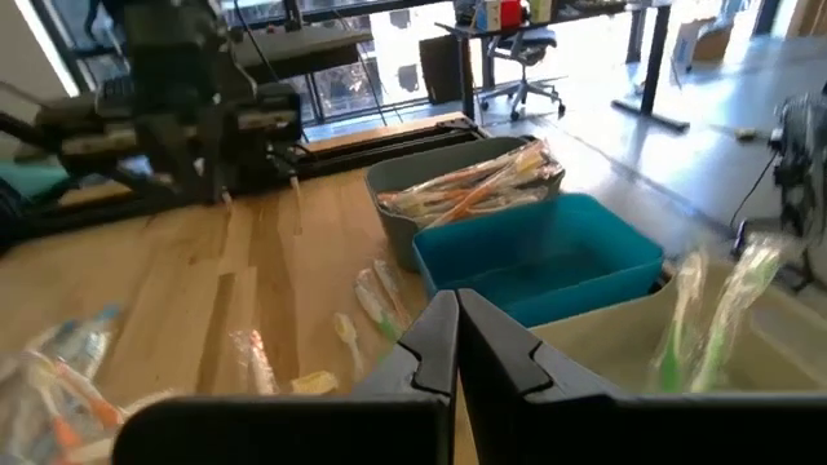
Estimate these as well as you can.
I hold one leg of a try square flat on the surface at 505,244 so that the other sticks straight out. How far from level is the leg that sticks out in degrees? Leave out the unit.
9
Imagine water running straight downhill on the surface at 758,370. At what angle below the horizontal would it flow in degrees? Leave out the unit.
81
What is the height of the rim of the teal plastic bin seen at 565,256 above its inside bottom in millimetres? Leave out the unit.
68
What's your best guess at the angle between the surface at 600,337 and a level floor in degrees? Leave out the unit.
84
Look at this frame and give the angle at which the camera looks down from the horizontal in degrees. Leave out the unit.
34
